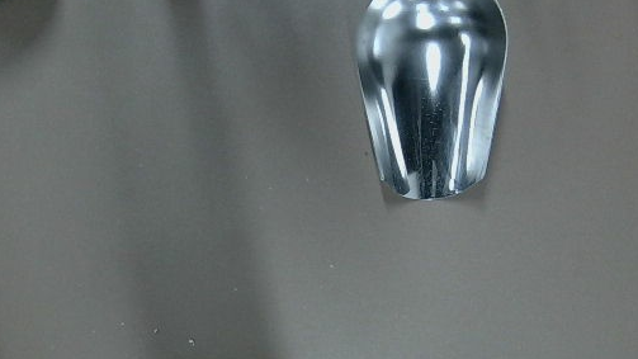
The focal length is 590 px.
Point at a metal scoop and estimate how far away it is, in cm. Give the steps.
Location: (433, 32)
Edges: (358, 57), (505, 57)
Apparent size = 505 − 358 = 147 px
Real size ≈ 9.4 cm
Distance from the camera = focal length × real size ÷ apparent size = 590 × 9.4 ÷ 147 = 37.7 cm
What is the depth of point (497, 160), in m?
0.41
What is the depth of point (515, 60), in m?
0.41
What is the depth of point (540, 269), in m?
0.41
